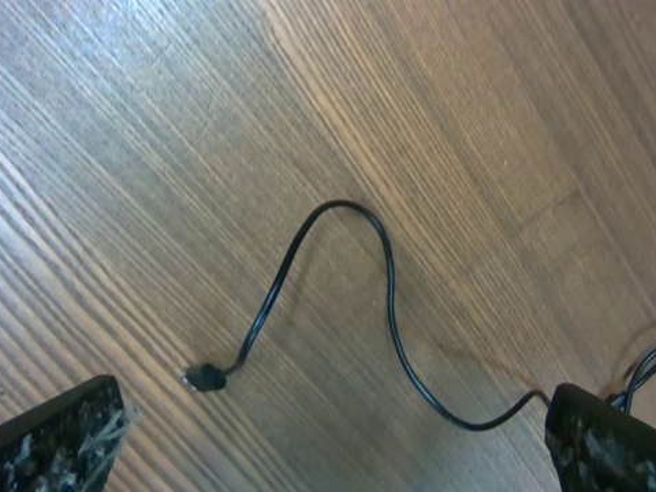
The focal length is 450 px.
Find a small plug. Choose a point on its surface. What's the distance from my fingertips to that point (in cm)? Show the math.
Where the fingertips would meet: pixel (336, 404), depth ≈ 9.5 cm
Small plug: pixel (205, 377), depth ≈ 22.4 cm
Ahead = object depth − fingertip depth = 22.4 − 9.5 = 12.9 cm
Right of the fingertips ≈ -6.8 cm
Down from the fingertips ≈ 3.2 cm
Total distance = √(ahead² + right² + down²) = √(12.9² + (-6.8)² + 3.2²) = 14.9 cm
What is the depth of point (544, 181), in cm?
24.7
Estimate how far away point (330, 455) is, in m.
0.249
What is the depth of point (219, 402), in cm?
22.9
